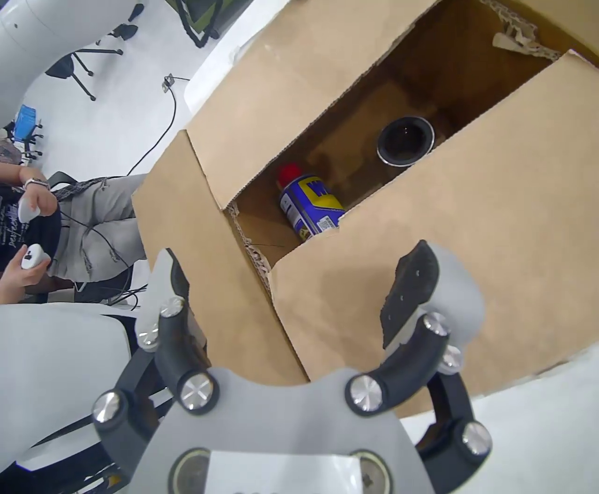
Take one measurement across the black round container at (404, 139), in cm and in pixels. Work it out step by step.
Actual span ≈ 5.4 cm
Edge pixels: (380, 159), (429, 122)
Span in the image = sqrt((429 - 380)^2 + (159 - 122)^2) = 61 px
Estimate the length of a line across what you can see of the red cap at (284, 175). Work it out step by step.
Actual span ≈ 3.5 cm
Edge pixels: (277, 181), (298, 166)
Span in the image = sqrt((298 - 277)^2 + (181 - 166)^2) = 26 px
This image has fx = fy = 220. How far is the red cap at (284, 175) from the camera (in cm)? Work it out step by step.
Depth = focal length * actual span / span in the image = 220 * 3.5 / 26 = 29.6 cm
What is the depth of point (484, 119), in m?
0.106
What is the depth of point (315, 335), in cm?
14.5
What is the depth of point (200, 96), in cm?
46.9
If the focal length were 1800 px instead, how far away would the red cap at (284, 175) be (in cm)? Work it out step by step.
Depth = focal length * actual span / span in the image = 1800 * 3.5 / 26 = 242.3 cm
